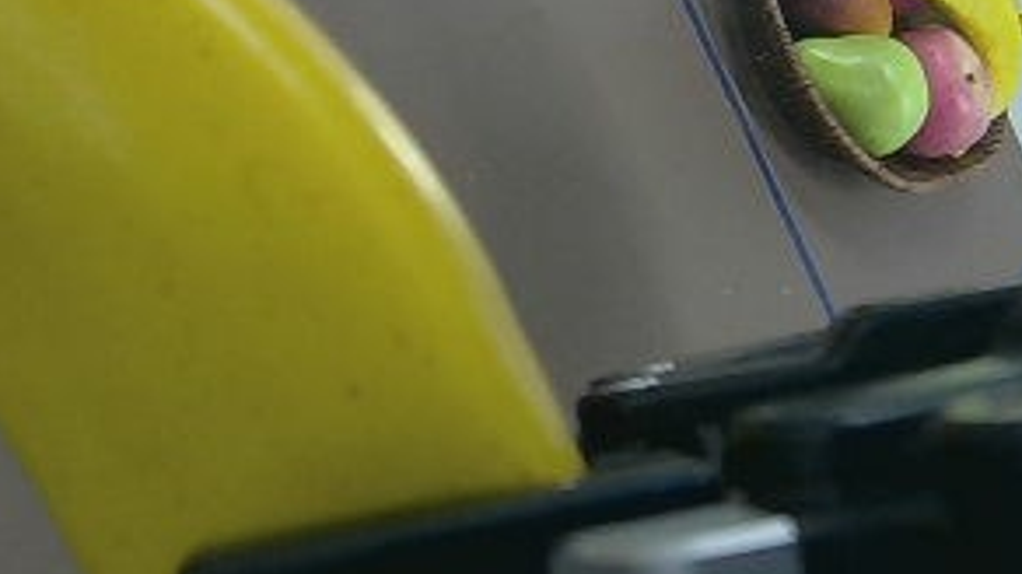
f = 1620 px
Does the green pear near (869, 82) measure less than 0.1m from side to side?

Yes.

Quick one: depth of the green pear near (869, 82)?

0.969m.

